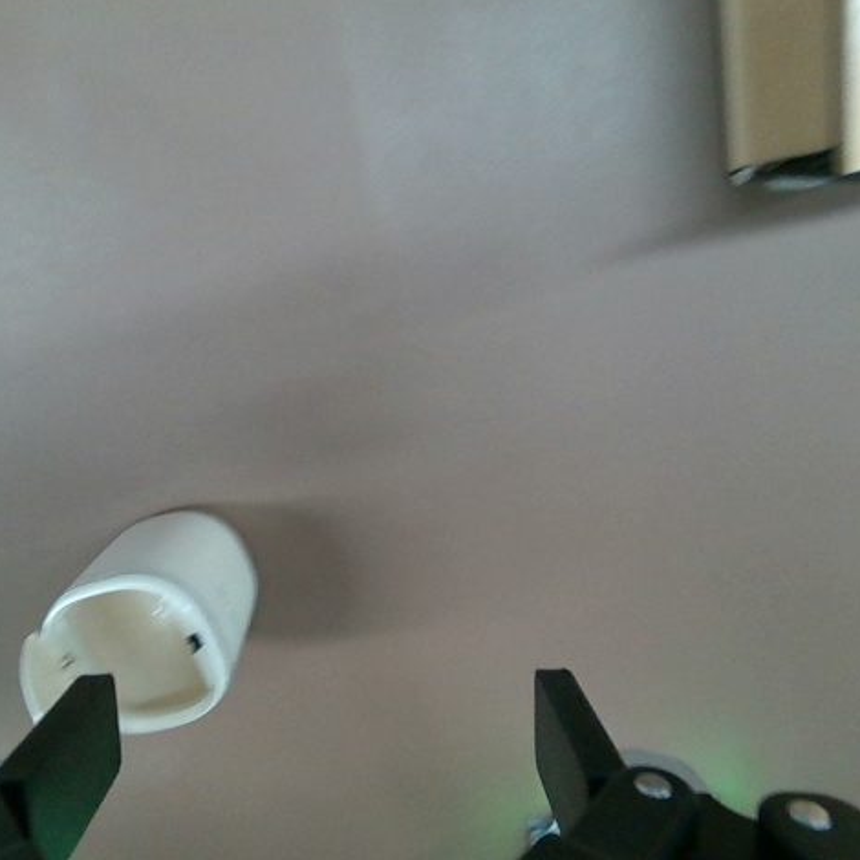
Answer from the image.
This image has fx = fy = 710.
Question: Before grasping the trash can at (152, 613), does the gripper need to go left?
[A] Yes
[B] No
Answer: [A] Yes

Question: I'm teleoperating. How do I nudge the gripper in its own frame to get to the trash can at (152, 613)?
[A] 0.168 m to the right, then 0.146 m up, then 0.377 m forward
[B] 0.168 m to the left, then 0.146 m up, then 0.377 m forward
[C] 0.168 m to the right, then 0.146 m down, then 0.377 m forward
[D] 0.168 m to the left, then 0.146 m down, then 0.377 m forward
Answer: [D] 0.168 m to the left, then 0.146 m down, then 0.377 m forward

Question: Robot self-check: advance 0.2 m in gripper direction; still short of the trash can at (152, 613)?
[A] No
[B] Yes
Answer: [B] Yes

